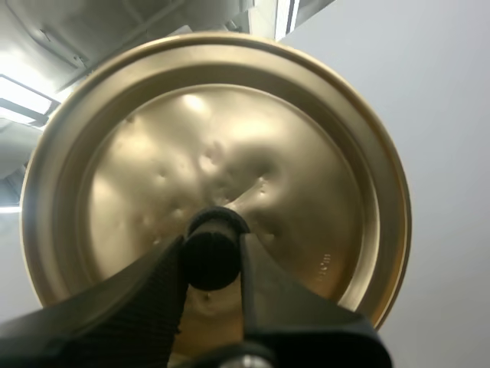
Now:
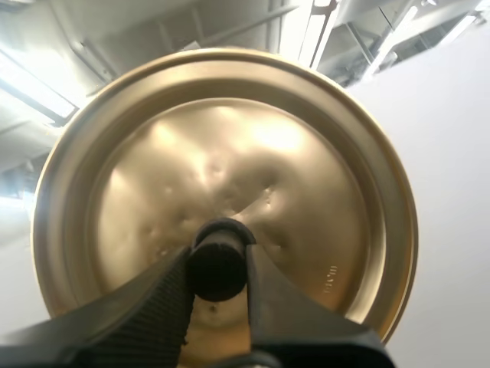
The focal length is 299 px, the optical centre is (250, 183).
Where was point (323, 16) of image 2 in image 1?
out of view
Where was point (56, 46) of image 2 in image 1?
[15, 37]
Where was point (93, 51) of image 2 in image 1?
[57, 38]
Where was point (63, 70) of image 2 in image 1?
[31, 64]
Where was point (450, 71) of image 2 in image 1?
out of view
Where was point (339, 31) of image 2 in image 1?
out of view
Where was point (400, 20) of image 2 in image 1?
out of view
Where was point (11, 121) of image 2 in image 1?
out of view
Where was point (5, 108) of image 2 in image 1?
out of view
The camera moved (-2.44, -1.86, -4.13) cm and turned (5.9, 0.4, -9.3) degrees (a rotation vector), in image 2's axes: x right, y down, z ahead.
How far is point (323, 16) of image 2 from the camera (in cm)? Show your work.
Match in image 1: out of view, so can't triangulate
Estimated depth ≈ 174.9 cm
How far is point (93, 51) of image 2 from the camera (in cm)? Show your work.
Match in image 1: (57, 38)
Lens distortion: small
With the camera's turn undone = (57, 38) rotated by (-5.9, -0.4, 9.3) degrees = (86, 46)
Parallax in x = 86 − 93 = -7 px, too small to triangulate
Estimated depth ≈ 196.2 cm
